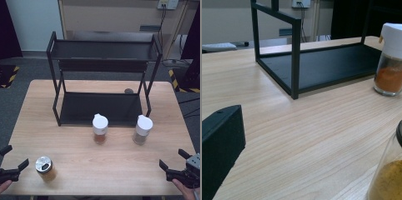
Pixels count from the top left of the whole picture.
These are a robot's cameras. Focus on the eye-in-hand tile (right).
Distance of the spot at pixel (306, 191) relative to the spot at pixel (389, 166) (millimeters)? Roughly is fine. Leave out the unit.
92

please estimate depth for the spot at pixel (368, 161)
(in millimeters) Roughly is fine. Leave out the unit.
228

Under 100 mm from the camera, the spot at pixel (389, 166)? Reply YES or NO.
NO

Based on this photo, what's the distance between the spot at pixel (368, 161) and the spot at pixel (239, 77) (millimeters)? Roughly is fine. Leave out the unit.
321

